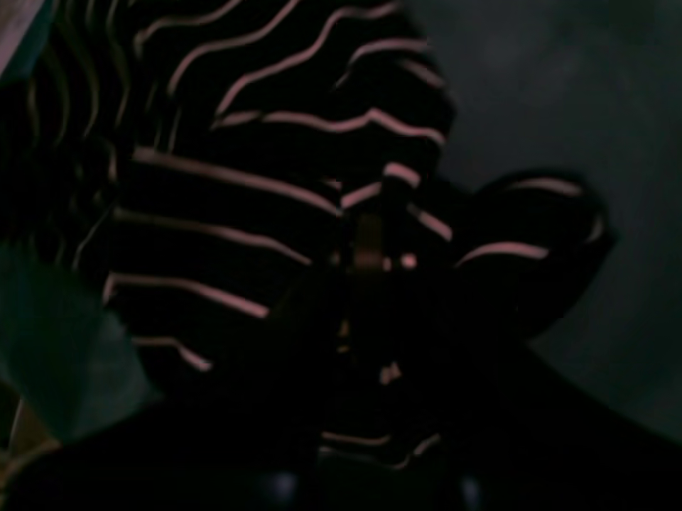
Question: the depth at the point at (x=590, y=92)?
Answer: 176 millimetres

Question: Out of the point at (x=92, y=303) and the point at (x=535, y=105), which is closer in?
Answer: the point at (x=535, y=105)

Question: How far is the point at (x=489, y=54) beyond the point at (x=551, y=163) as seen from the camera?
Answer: 27 millimetres

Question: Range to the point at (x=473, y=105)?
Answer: 201 millimetres

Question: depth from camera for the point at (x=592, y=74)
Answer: 177 millimetres

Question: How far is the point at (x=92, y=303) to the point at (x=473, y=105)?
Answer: 312 millimetres

